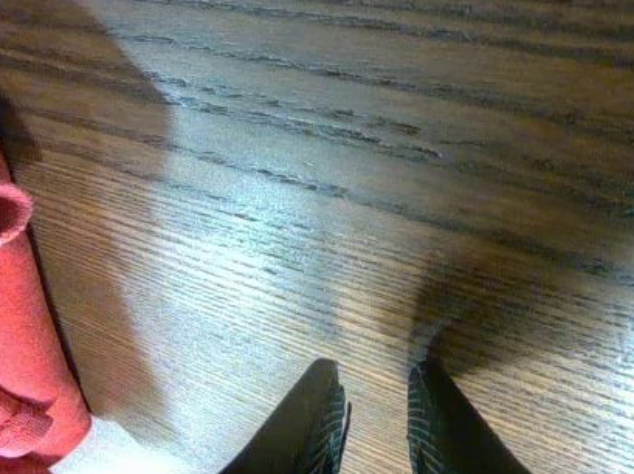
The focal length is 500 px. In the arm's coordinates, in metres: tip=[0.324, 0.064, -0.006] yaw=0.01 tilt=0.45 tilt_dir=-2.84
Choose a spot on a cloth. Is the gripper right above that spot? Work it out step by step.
Cloth: at (3, 401)
Going straight down, the gripper lands at: (386, 361)
Gap right in the picture ≈ -0.121 m
Gap up in the picture ≈ -0.056 m
Picture right, in the arm's axes = (cos(yaw), sin(yaw)) = (cos(0.01), sin(0.01)) = (1.000, 0.010)
Picture up, in the arm's axes = (-sin(yaw), cos(yaw)) = (-0.010, 1.000)
Move = gap right * picture right + gap up * picture up = -0.121 * (1.000, 0.010) + (-0.056) * (-0.010, 1.000) = (-0.120, -0.057) m
Target = tip + move = (0.324, 0.064) + (-0.120, -0.057) = (0.204, 0.007) m
Length of the move = sqrt((-0.120)^2 + (-0.057)^2) = 0.133 m
Lined up (within 0.02 m)? 0.133 >= 0.02, so no
